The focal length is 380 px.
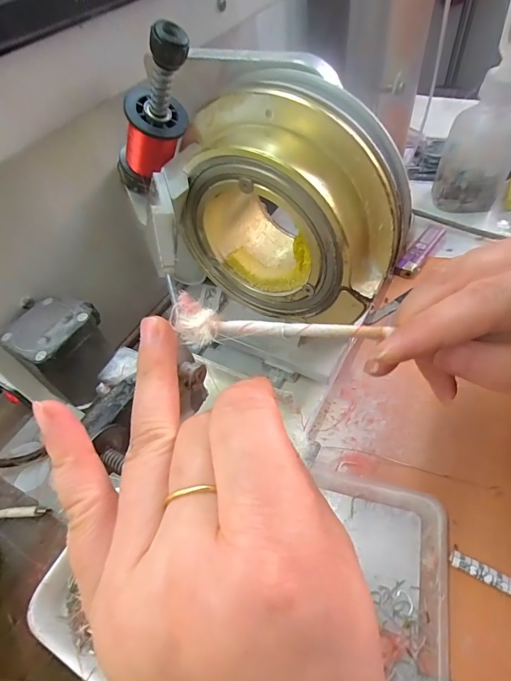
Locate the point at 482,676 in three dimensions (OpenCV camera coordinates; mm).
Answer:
(112, 166, 187)

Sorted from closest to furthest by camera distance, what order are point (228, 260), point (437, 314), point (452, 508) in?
point (437, 314) < point (228, 260) < point (452, 508)

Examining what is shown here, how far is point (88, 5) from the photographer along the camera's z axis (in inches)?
6.62

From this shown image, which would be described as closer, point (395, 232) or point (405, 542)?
point (395, 232)

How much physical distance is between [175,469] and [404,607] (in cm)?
17.6

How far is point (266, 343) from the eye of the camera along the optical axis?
0.278 metres

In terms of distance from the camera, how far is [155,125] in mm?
162

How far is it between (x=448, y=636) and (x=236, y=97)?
278mm

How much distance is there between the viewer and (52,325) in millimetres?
219

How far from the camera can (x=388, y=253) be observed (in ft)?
0.564

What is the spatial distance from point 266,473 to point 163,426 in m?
0.043

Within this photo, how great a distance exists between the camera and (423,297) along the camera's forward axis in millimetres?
159

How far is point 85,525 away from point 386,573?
0.590ft

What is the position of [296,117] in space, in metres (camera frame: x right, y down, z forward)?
(0.016, -0.087, 0.148)

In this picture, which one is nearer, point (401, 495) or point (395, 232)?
point (395, 232)

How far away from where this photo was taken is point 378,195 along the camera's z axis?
0.154 metres

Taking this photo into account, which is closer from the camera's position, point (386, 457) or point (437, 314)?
point (437, 314)

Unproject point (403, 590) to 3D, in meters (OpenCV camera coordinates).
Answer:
(0.082, 0.138, 0.209)

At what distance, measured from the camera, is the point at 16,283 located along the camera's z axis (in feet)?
0.809

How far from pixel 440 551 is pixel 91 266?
296 mm

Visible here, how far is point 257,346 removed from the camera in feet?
0.913

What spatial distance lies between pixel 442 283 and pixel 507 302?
2.6 centimetres

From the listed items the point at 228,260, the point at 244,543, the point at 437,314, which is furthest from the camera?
the point at 228,260
